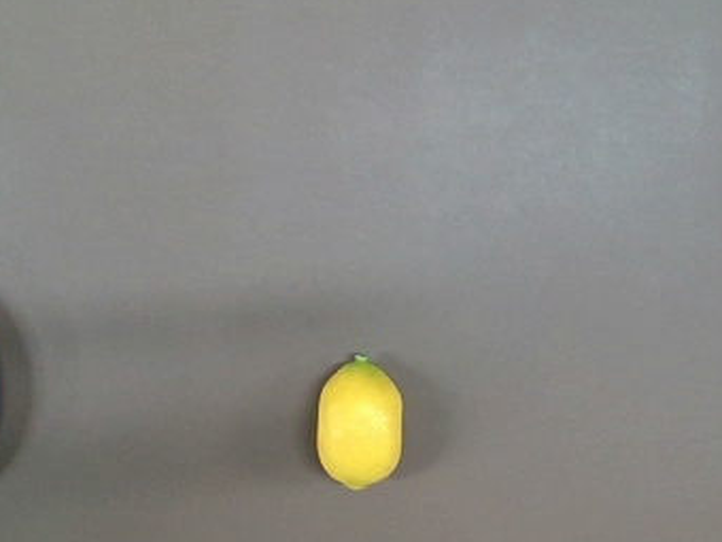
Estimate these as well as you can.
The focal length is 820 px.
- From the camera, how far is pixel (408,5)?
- 57.7 centimetres.
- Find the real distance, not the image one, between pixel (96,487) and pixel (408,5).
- 41.8 centimetres.
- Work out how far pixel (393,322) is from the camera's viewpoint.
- 59.6 centimetres.
